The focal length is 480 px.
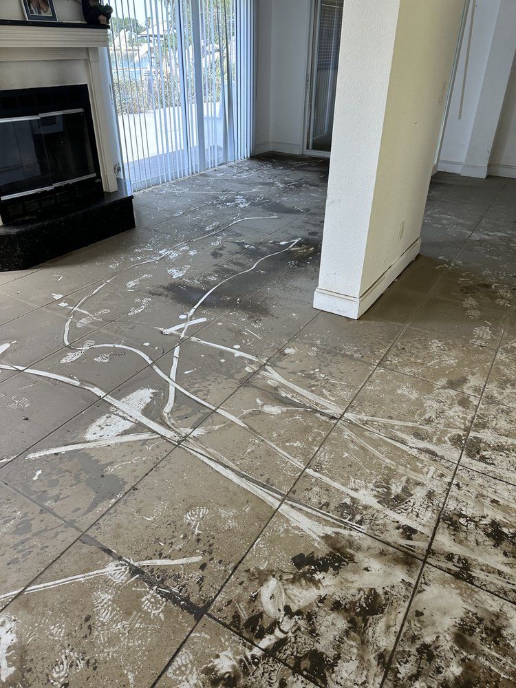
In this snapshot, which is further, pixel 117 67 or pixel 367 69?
pixel 117 67

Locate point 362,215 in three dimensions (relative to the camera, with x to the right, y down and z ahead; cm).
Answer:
(53, -66, 246)

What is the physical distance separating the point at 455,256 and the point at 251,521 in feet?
9.23

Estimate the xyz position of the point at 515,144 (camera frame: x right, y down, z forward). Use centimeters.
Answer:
(305, -236, 568)

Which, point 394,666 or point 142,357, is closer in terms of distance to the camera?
point 394,666

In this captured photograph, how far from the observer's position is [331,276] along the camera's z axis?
273 cm

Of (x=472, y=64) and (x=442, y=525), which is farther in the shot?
(x=472, y=64)

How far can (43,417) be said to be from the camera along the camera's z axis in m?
1.98

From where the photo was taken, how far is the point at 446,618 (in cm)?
130

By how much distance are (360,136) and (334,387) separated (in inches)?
47.1

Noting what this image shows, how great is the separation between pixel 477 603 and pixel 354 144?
6.42 feet

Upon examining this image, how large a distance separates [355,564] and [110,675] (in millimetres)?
716

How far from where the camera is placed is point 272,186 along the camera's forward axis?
5.17 m

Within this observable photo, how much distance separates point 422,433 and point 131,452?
1.15m

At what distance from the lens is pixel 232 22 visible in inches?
213

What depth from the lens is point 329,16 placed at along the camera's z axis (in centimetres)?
593

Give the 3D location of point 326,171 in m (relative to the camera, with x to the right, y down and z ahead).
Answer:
(0.83, -2.09, 5.82)

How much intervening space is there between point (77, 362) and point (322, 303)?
1.38 metres

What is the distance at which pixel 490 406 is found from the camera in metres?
2.09

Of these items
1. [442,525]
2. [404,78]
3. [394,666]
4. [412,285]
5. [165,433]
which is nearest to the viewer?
[394,666]

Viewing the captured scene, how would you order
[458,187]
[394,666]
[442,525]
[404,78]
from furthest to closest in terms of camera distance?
[458,187], [404,78], [442,525], [394,666]

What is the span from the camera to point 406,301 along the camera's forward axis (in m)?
2.96

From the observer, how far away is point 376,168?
2.32 metres
